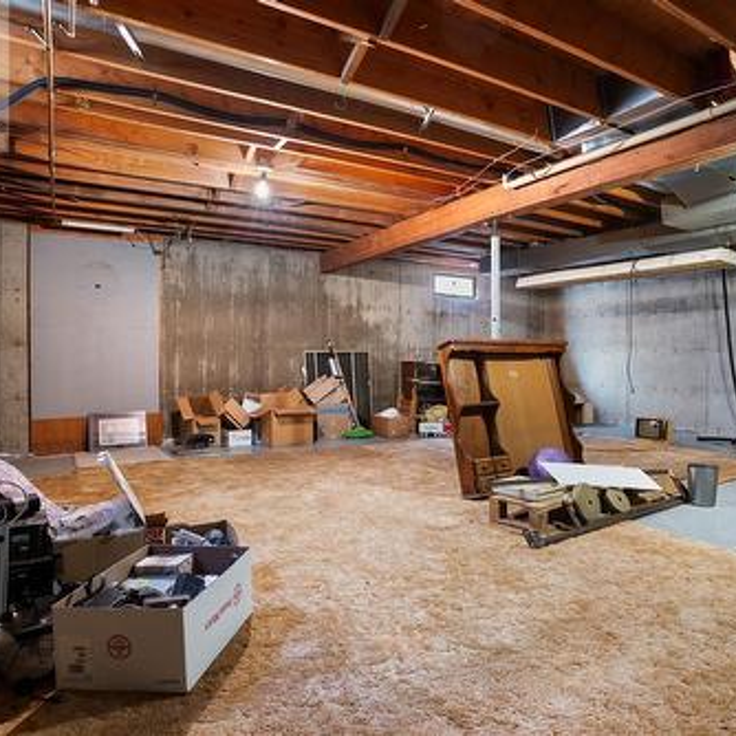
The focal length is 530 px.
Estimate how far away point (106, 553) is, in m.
2.20
